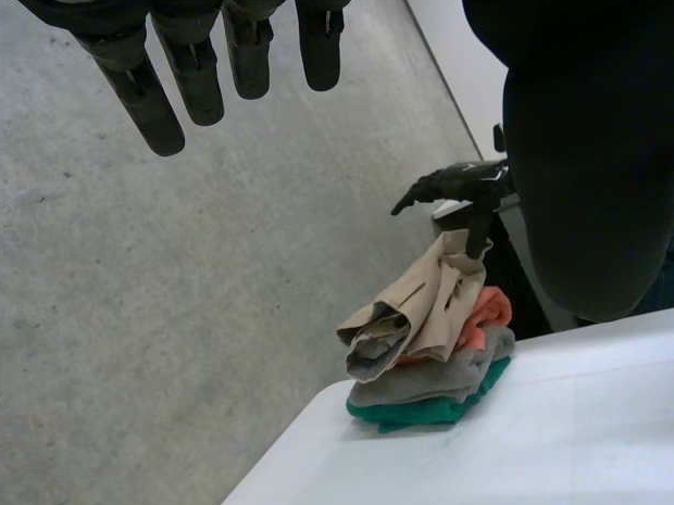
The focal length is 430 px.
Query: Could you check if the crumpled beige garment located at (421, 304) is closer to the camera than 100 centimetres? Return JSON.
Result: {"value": true}
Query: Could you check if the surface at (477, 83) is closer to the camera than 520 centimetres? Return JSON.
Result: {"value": true}
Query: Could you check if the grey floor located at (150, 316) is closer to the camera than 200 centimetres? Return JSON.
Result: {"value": true}
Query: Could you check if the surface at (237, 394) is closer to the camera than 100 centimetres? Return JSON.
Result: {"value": true}
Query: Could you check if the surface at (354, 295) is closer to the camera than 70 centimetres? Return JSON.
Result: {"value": false}
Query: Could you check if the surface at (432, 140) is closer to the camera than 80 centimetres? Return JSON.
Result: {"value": false}
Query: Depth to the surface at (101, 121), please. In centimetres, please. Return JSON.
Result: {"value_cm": 76.7}
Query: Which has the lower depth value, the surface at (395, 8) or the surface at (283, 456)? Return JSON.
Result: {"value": "surface at (283, 456)"}
